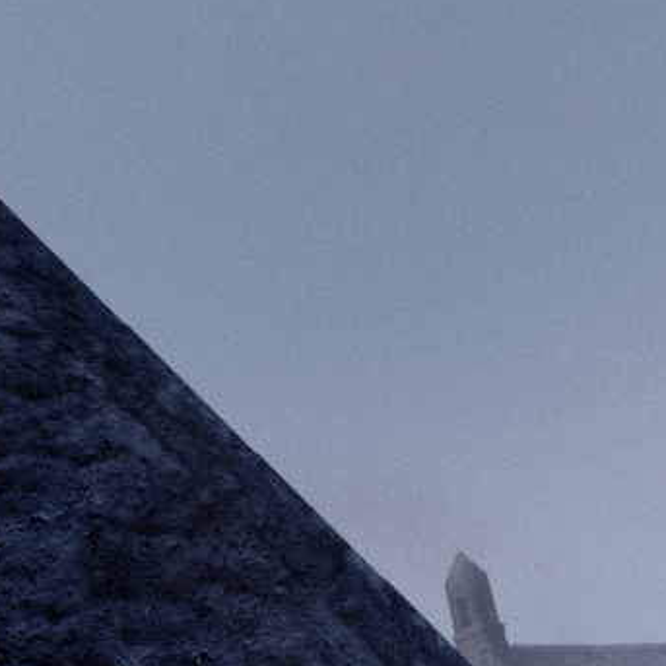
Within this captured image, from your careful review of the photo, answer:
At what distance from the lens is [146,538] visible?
179 cm

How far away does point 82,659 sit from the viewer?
5.04ft

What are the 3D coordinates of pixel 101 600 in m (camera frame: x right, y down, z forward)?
(-0.55, 0.67, 1.64)

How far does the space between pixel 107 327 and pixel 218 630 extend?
1065mm

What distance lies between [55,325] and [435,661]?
1.63 meters

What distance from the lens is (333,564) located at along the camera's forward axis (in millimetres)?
2051

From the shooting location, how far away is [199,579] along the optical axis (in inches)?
70.2

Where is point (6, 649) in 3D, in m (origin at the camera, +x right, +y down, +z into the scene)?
(-0.70, 0.71, 1.49)

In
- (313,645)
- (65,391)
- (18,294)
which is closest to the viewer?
(313,645)

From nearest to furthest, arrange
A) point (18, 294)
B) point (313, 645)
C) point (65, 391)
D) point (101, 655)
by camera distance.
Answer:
point (101, 655), point (313, 645), point (65, 391), point (18, 294)

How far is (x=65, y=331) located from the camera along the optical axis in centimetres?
208

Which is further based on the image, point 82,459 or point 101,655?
point 82,459

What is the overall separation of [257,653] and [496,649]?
26.6 m

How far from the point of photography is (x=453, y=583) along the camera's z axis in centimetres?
2687

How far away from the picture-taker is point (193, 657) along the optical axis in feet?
5.40

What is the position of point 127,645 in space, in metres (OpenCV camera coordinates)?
(-0.49, 0.77, 1.60)

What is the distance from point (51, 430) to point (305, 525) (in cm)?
82

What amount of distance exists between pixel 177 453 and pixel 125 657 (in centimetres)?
59

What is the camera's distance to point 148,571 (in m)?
1.73

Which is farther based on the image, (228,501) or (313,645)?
(228,501)

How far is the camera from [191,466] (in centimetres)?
199

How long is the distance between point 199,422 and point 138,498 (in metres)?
0.38

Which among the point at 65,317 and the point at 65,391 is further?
the point at 65,317
